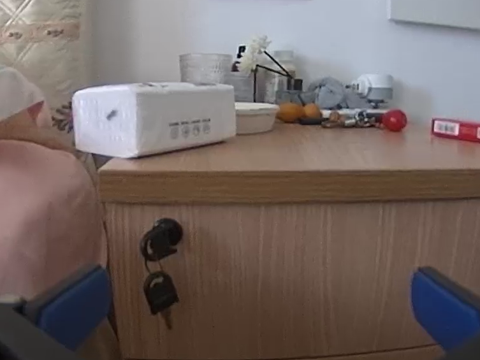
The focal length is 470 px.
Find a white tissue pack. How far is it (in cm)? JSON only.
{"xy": [118, 120], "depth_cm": 37.1}
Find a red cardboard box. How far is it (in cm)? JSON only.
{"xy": [451, 129], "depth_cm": 53.4}
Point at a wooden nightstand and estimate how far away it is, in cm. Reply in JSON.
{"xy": [309, 229], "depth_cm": 36.0}
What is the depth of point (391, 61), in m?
0.807
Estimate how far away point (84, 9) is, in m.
0.637
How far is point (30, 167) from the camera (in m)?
0.467
